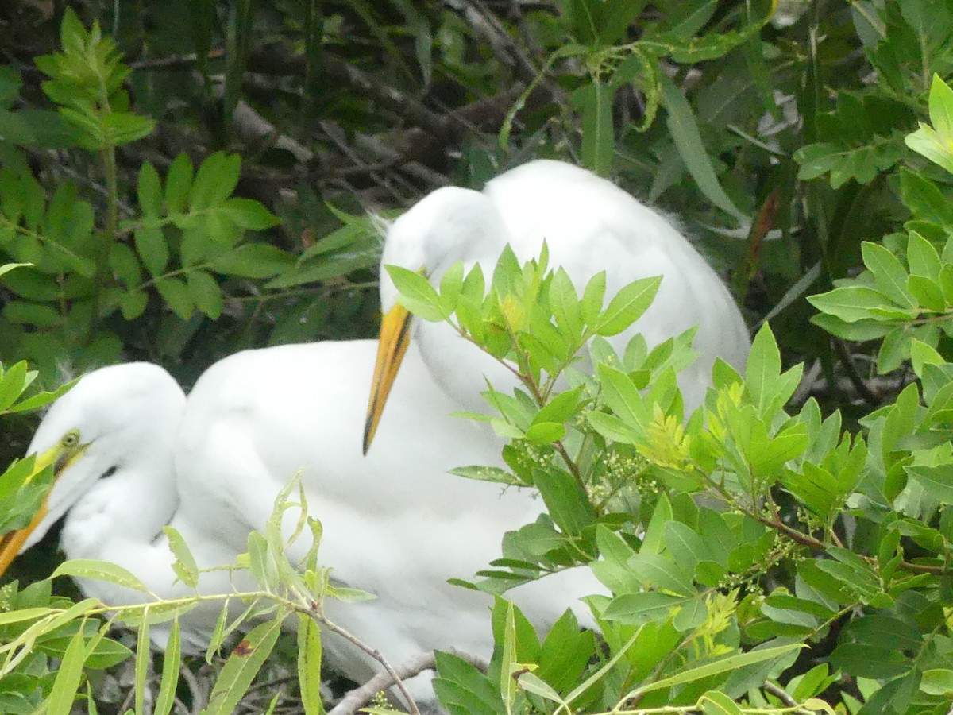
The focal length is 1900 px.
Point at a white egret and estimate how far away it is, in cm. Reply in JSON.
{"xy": [572, 246], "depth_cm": 117.8}
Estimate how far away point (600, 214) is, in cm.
120.0
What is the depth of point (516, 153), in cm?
138.6
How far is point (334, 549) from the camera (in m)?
1.199
